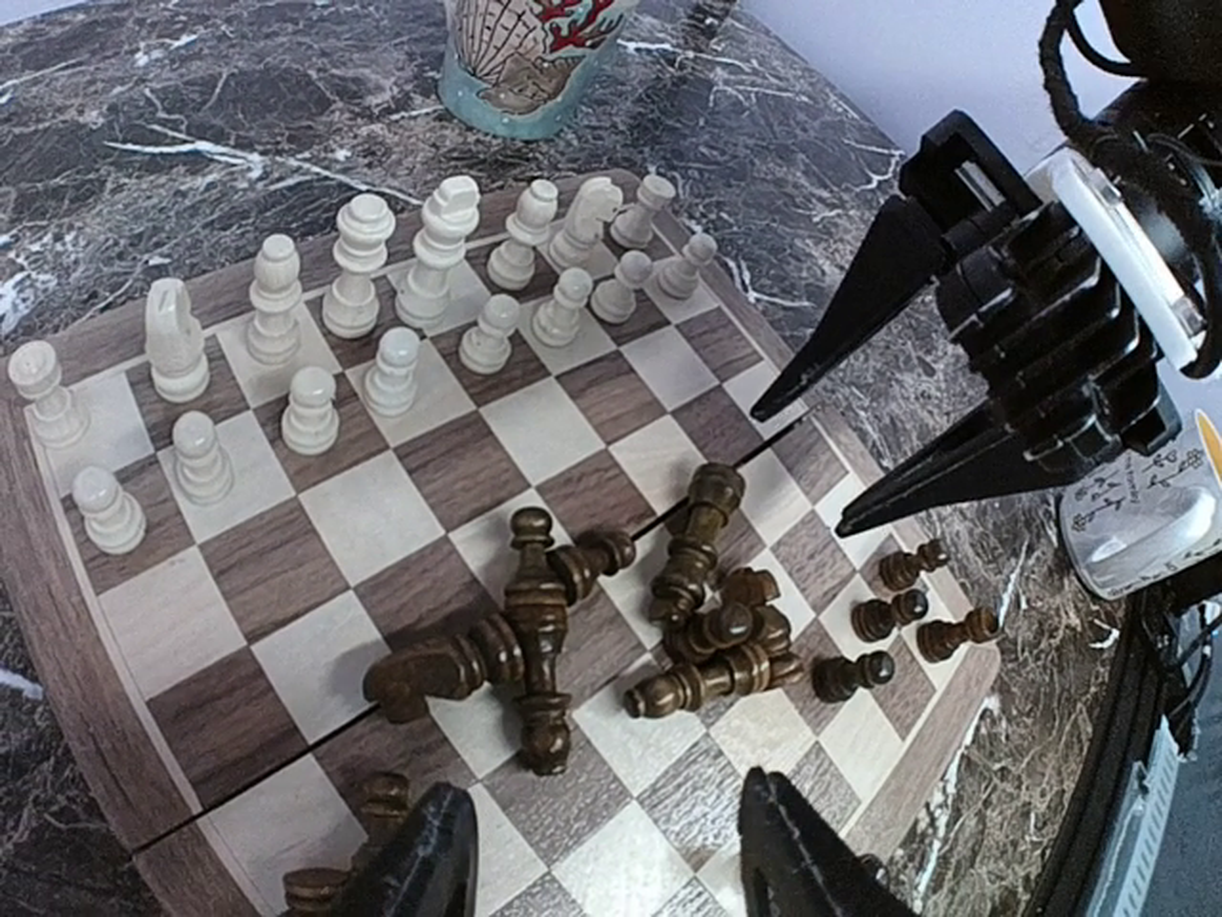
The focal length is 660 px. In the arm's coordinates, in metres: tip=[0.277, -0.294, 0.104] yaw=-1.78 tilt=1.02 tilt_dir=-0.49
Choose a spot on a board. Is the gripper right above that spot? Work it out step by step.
Board: at (201, 658)
Where the gripper would land: (496, 809)
Gap right in the picture ≈ -0.076 m
Gap up in the picture ≈ 0.028 m
Picture right, in the arm's axes = (cos(yaw), sin(yaw)) = (cos(-1.78), sin(-1.78)) = (-0.208, -0.978)
Picture up, in the arm's axes = (-sin(yaw), cos(yaw)) = (0.978, -0.208)
Move = gap right × picture right + gap up × picture up = -0.076 × (-0.208, -0.978) + 0.028 × (0.978, -0.208) = (0.043, 0.069) m
Target = tip + move = (0.277, -0.294) + (0.043, 0.069) = (0.320, -0.225) m
Distance to move = √(0.043² + 0.069²) = 0.081 m
Lined up (within 0.02 m)? 0.081 ≥ 0.02, so no
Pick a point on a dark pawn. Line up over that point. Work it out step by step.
Dark pawn: at (837, 677)
Where the gripper would land: (496, 809)
Gap right in the picture ≈ 0.106 m
Gap up in the picture ≈ 0.038 m
Picture right, in the arm's axes = (cos(yaw), sin(yaw)) = (cos(-1.78), sin(-1.78)) = (-0.208, -0.978)
Picture up, in the arm's axes = (-sin(yaw), cos(yaw)) = (0.978, -0.208)
Move = gap right × picture right + gap up × picture up = 0.106 × (-0.208, -0.978) + 0.038 × (0.978, -0.208) = (0.015, -0.112) m
Target = tip + move = (0.277, -0.294) + (0.015, -0.112) = (0.292, -0.406) m
Distance to move = √(0.015² + (-0.112)²) = 0.113 m
Lined up before the move (within 0.02 m)? 0.113 ≥ 0.02, so no
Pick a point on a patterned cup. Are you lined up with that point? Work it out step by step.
Patterned cup: at (524, 58)
Where the gripper would land: (496, 809)
Gap right in the picture ≈ -0.021 m, after correcting for the viewing angle (in raw pixels, the point is right of the landing spot)
Gap up in the picture ≈ 0.294 m
Picture right, in the arm's axes = (cos(yaw), sin(yaw)) = (cos(-1.78), sin(-1.78)) = (-0.208, -0.978)
Picture up, in the arm's axes = (-sin(yaw), cos(yaw)) = (0.978, -0.208)
Move = gap right × picture right + gap up × picture up = -0.021 × (-0.208, -0.978) + 0.294 × (0.978, -0.208) = (0.292, -0.041) m
Target = tip + move = (0.277, -0.294) + (0.292, -0.041) = (0.569, -0.335) m
Distance to move = √(0.292² + (-0.041)²) = 0.295 m
Lined up (within 0.02 m)? 0.295 ≥ 0.02, so no
